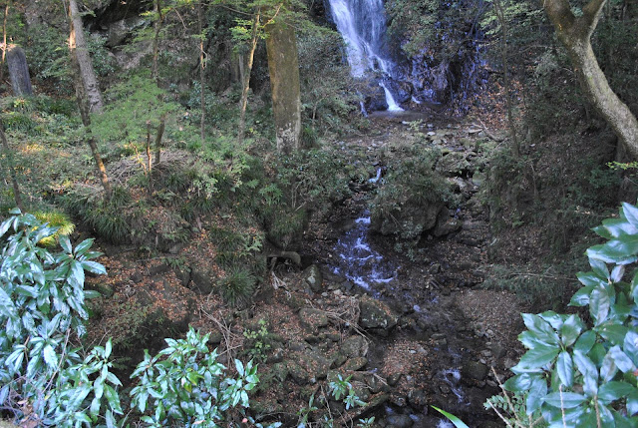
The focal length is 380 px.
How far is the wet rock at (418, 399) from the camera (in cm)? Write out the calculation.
Endpoints: (408, 398), (426, 398)
Actual size: about 25.6 cm
Apparent size = 426 - 408 = 18 px
Depth = focal length * actual size / apparent size = 380 * 25.6 / 18 = 540.4 cm
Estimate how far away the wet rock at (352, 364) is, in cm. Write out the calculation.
Endpoints: (341, 367), (367, 361)
Actual size: about 40.6 cm
Apparent size = sqrt((367 - 341)^2 + (367 - 361)^2) = 27 px
Depth = focal length * actual size / apparent size = 380 * 40.6 / 27 = 571.4 cm
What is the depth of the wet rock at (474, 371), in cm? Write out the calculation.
Endpoints: (461, 371), (488, 371)
Actual size: about 39.3 cm
Apparent size = 488 - 461 = 27 px
Depth = focal length * actual size / apparent size = 380 * 39.3 / 27 = 553.1 cm
